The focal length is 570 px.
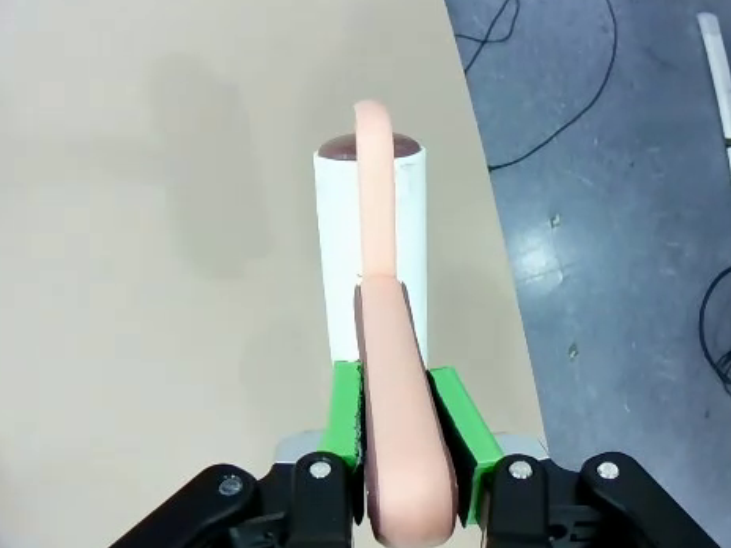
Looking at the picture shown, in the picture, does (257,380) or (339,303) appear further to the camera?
(257,380)

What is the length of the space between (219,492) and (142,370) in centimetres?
32.4

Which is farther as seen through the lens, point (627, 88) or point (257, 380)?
point (627, 88)

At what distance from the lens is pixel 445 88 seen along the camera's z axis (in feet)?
1.198

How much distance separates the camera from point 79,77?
0.348 m

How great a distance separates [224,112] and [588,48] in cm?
117.9

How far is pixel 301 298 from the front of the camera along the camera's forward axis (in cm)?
38.6

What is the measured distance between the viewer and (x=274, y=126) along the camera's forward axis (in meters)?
0.364

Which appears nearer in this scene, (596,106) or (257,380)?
(257,380)

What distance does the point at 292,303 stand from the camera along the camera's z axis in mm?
387

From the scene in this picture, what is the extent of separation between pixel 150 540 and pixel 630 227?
4.743 feet

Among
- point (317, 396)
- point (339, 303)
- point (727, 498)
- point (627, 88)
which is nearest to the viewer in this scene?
point (339, 303)

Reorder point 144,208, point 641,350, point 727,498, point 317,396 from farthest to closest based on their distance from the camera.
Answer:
point 727,498
point 641,350
point 317,396
point 144,208

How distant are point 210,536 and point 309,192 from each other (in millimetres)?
300

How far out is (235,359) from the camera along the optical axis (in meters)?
0.392

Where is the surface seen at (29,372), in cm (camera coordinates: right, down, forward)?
(-26.1, 7.8, 38.6)

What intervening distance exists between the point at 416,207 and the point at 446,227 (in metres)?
0.178

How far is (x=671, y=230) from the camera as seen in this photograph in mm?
1345

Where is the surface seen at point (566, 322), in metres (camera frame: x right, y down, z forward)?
(0.501, 0.124, 1.369)

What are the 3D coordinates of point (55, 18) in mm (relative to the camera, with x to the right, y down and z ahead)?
(-226, -177, 338)

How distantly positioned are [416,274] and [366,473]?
107 mm

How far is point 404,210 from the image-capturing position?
0.672 ft

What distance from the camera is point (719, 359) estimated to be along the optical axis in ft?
4.677
